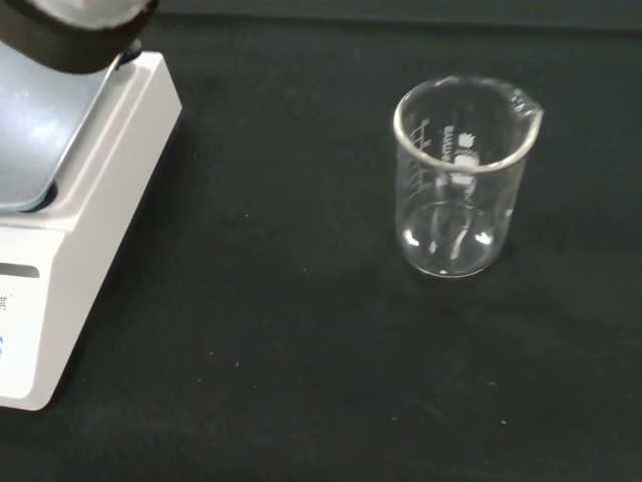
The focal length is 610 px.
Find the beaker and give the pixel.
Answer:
(461, 176)

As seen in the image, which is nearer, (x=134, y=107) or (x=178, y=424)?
(x=178, y=424)

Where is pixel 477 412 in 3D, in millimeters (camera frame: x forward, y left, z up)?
(307, -77, -85)

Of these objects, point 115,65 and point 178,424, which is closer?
point 178,424

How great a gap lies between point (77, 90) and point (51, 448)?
0.652 feet

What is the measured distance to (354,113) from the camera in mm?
442

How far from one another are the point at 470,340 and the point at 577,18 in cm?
30.6

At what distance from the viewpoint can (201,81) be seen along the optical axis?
1.555ft

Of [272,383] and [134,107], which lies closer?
[272,383]

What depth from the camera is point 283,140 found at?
43.1cm

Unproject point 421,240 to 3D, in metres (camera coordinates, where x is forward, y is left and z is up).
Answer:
(0.341, -0.055, 0.001)

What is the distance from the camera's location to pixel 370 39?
19.38 inches

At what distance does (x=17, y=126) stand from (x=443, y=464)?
0.951 ft

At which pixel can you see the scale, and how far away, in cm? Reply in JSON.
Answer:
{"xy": [60, 211], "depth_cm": 32.8}

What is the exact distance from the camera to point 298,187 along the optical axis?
404 millimetres

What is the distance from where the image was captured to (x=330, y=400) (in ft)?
1.034

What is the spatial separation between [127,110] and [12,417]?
0.187 m

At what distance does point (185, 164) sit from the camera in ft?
1.387

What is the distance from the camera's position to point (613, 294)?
34.1 cm
